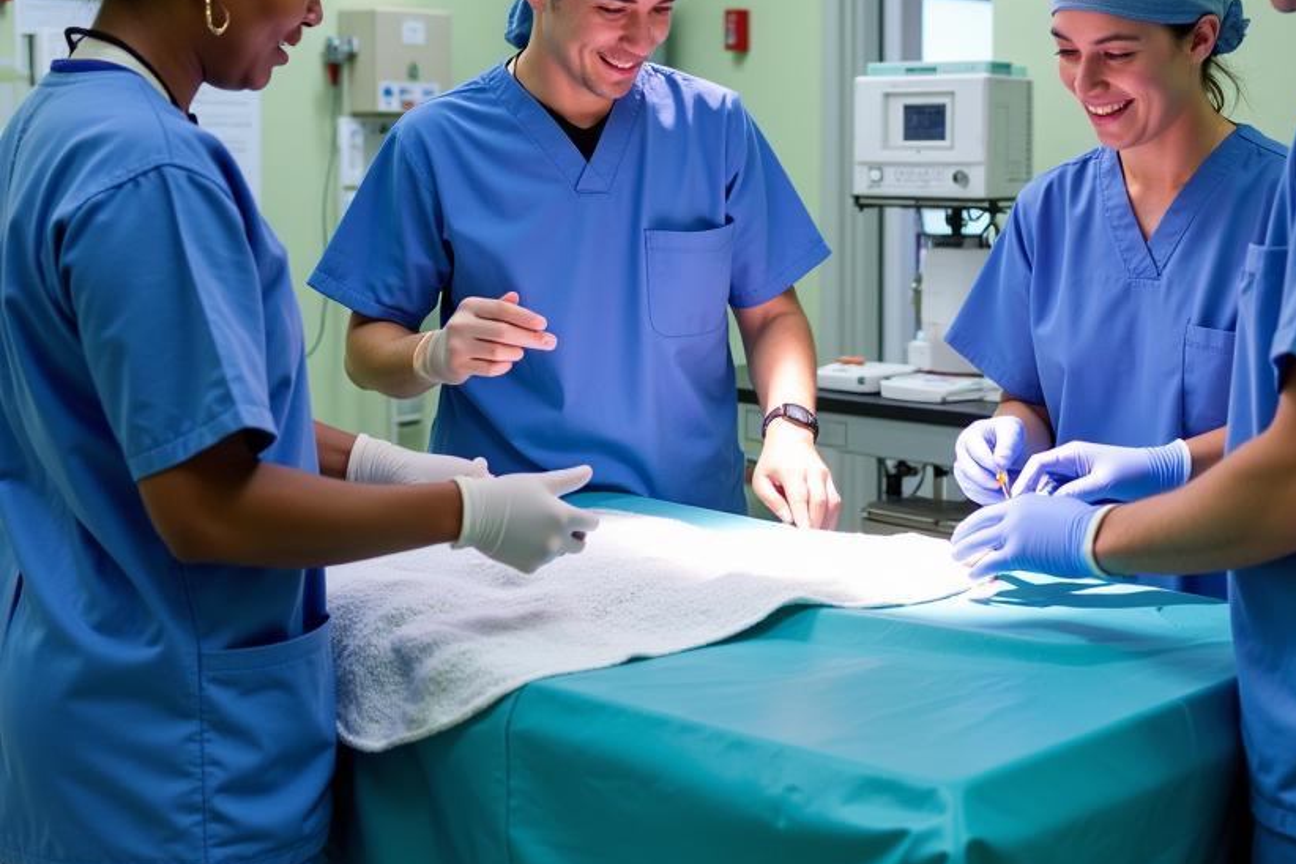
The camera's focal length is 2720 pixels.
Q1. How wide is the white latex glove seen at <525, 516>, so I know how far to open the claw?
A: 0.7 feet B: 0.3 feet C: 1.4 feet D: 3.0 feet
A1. B: 0.3 feet

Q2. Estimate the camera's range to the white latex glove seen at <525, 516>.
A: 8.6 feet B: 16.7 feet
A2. A: 8.6 feet

